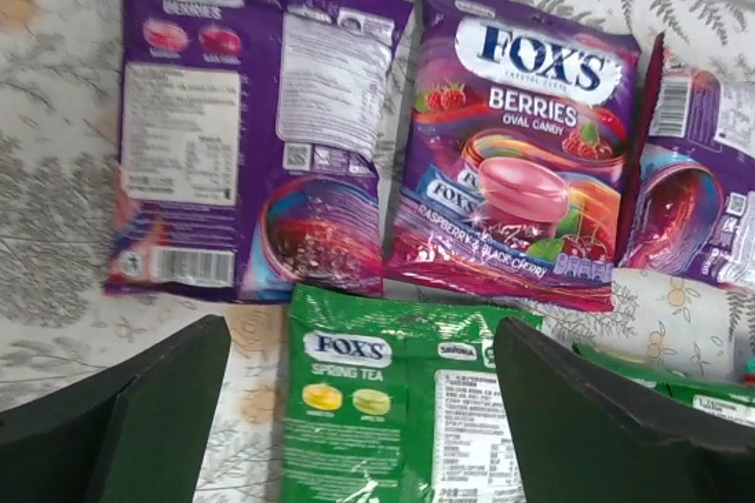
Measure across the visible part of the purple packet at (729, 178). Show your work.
Actual size ≈ 12.2 cm
Edge pixels: (714, 284), (744, 85)
Size in the image = √((744 - 714)² + (284 - 85)²) = 201 px
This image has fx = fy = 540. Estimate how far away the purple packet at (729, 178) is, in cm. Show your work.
Distance from the camera = focal length · actual size / size in the image = 540 · 12.2 / 201 = 32.8 cm
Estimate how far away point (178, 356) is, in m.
0.114
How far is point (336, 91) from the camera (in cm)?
25.0
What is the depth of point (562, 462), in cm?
10.1
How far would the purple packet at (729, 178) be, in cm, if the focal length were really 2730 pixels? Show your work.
Distance from the camera = focal length · actual size / size in the image = 2730 · 12.2 / 201 = 165.7 cm
